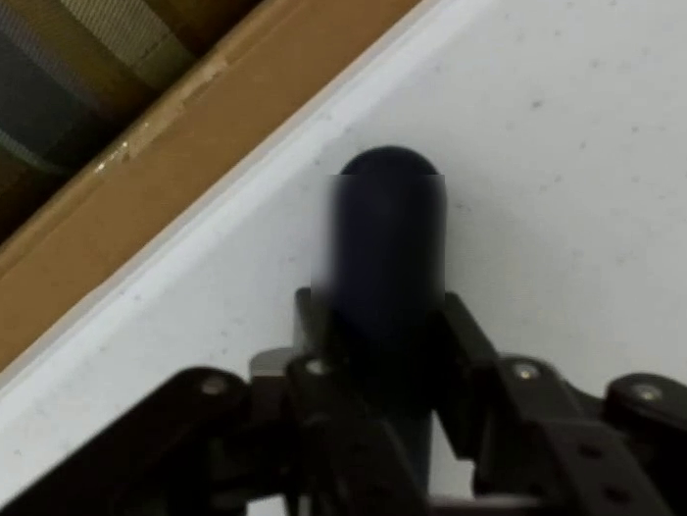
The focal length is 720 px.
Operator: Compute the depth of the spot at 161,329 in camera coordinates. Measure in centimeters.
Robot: Approx. 16.9 cm
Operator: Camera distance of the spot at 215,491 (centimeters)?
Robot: Approx. 11.6 cm
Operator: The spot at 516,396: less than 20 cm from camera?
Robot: Yes
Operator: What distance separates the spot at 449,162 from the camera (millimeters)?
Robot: Approx. 165 mm
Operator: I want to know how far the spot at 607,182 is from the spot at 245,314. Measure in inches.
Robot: Approx. 3.4 in
